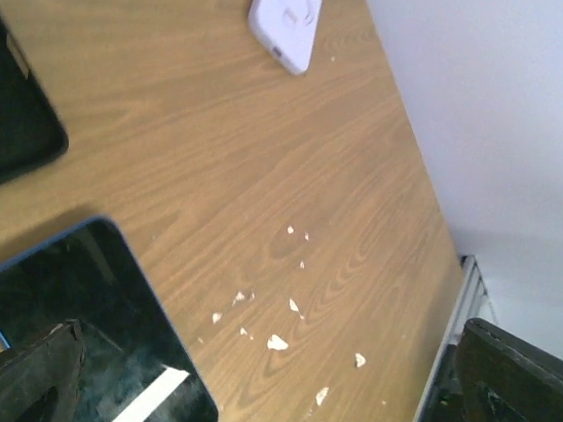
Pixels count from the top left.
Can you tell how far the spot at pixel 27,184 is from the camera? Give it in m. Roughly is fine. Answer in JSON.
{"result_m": 0.19}
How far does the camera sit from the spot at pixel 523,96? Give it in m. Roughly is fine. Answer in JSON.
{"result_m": 0.57}
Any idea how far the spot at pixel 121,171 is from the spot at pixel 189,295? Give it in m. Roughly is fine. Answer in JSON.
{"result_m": 0.09}
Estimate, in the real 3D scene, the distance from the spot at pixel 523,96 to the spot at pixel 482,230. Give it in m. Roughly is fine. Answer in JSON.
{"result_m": 0.22}
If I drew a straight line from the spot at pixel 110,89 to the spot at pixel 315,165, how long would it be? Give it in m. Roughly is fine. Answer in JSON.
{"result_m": 0.21}
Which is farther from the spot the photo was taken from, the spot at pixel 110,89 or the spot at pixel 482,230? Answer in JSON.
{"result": "spot at pixel 482,230"}
